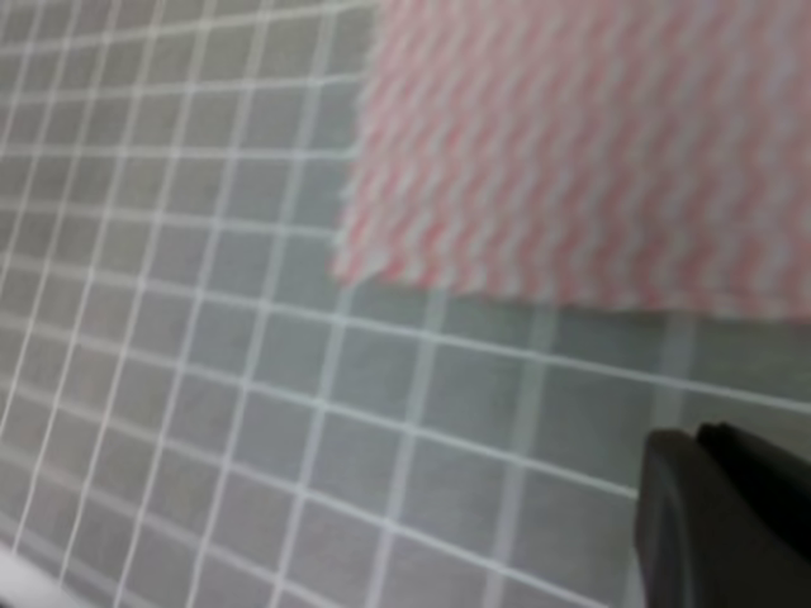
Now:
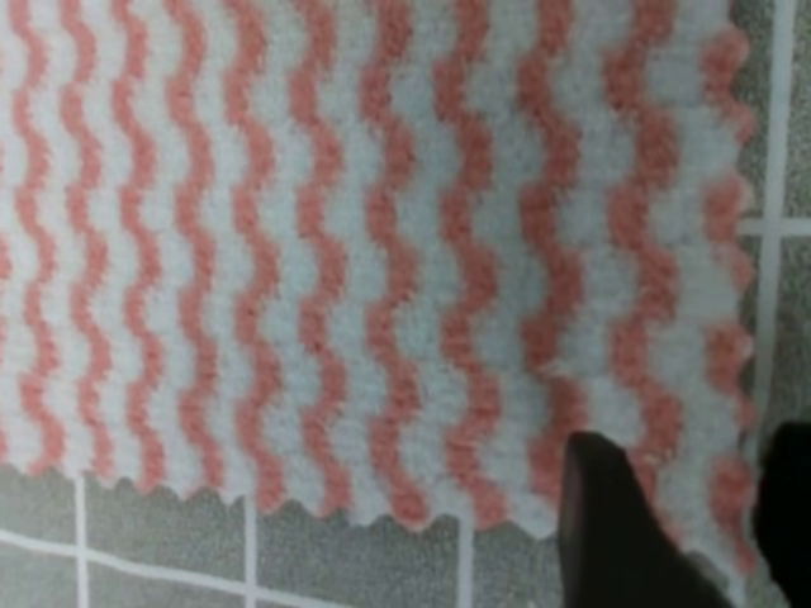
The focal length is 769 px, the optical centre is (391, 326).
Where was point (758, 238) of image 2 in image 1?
out of view
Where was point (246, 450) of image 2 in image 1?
[563, 270]
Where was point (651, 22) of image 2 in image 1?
out of view
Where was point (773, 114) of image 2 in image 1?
out of view
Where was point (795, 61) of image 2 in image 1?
out of view
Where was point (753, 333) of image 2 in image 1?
out of view
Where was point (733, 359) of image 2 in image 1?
out of view
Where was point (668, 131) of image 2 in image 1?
out of view
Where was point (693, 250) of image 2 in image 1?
out of view
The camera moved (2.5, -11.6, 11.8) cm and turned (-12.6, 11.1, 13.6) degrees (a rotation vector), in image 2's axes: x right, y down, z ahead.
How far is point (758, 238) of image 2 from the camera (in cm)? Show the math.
Same point in image 1: out of view, so can't triangulate
Depth ≈ 11.9 cm
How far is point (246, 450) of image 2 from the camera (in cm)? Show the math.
Same point in image 1: (563, 270)
Lens distortion: small
Without the rotation = (563, 270) rotated by (12.6, -11.1, -13.6) degrees = (378, 76)
Disparity in y = 76 - 450 = -374 px
Pixels from centre = 76 - 326 = -250 px
Depth = (focal length × move down - pixels from centre × move ahead) / disparity = (769 × (-11.6) - (-250) × 11.8) / (-374) = (-8920.4 - (-2950)) / (-374) = -5970.4 / (-374) = 16.0 cm
